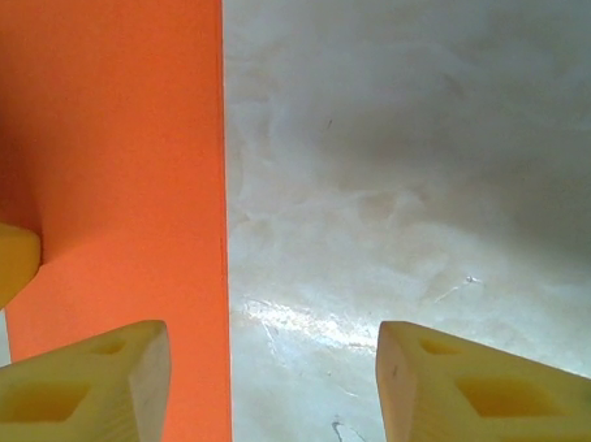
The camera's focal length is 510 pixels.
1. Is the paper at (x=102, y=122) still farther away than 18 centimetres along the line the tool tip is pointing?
No
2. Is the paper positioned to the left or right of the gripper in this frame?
Left
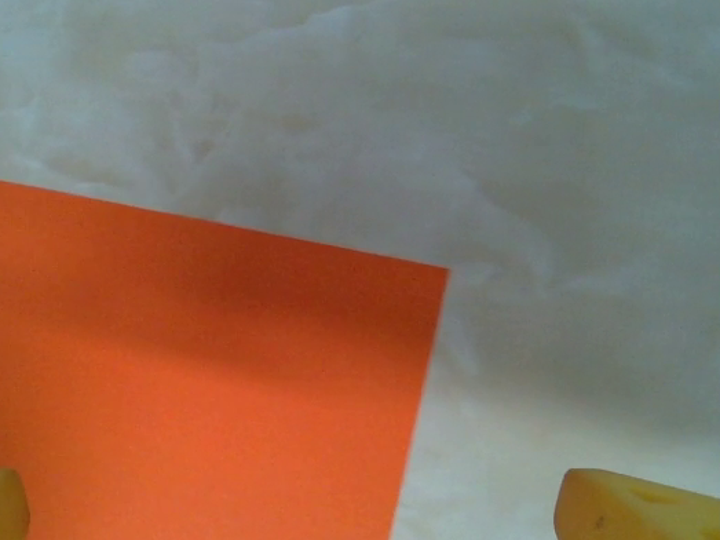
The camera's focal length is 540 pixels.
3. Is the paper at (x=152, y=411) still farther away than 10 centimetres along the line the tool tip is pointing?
No
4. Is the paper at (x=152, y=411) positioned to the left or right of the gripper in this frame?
Left
